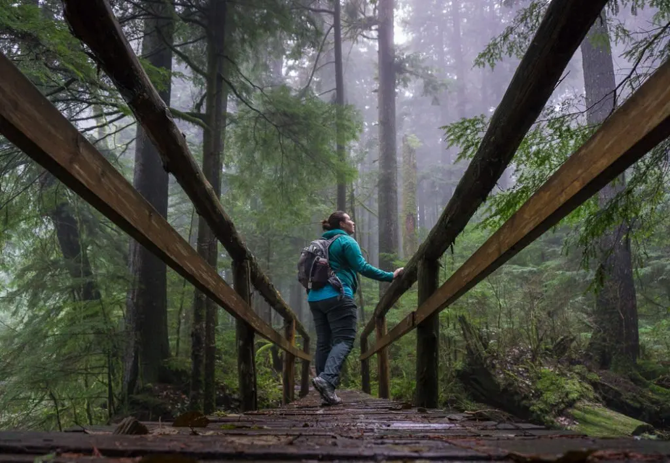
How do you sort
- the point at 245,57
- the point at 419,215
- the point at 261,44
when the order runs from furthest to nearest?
the point at 419,215, the point at 261,44, the point at 245,57

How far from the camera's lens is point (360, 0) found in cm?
1678

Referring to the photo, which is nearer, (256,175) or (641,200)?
(641,200)

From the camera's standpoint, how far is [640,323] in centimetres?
1130

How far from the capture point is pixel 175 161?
2.21 m

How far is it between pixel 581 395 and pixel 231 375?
537cm

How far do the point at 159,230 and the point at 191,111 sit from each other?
5920 mm

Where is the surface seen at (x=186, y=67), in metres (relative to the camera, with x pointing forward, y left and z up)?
(8.38, 2.82, 3.10)

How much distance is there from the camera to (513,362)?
22.4 feet

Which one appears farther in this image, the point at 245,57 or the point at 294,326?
the point at 245,57

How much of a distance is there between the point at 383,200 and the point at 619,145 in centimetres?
1357

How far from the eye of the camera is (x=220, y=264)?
33.6 ft

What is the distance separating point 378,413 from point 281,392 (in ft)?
18.0

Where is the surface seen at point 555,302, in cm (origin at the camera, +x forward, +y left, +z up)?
(1078, -539, -172)

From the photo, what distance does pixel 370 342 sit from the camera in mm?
10836

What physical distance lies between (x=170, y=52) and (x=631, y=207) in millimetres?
7430

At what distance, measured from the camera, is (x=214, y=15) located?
7.02 m

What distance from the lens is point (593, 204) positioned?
3.68m

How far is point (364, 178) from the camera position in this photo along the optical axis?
25.3 metres

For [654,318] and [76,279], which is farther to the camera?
[654,318]

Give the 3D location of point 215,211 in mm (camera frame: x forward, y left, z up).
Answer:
(2793, 755, 124)

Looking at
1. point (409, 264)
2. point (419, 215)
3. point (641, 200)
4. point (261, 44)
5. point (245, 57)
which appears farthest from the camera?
point (419, 215)

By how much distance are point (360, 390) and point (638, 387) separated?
4.72 metres
